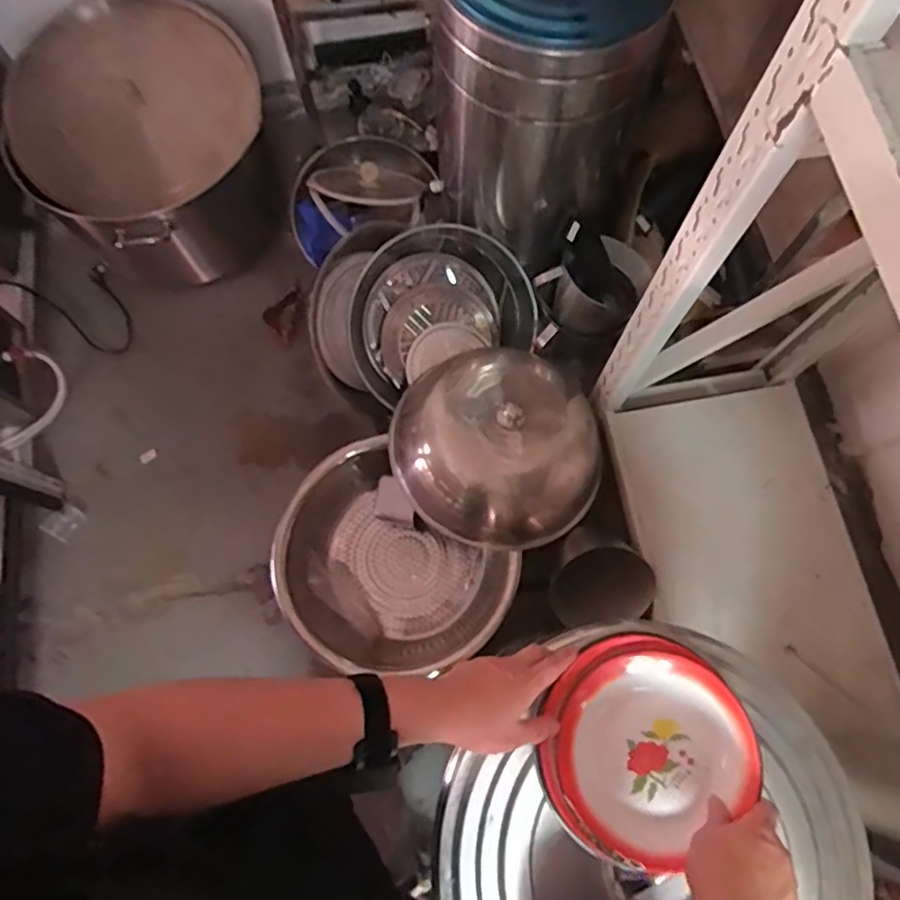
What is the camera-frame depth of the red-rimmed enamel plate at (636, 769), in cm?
60.7
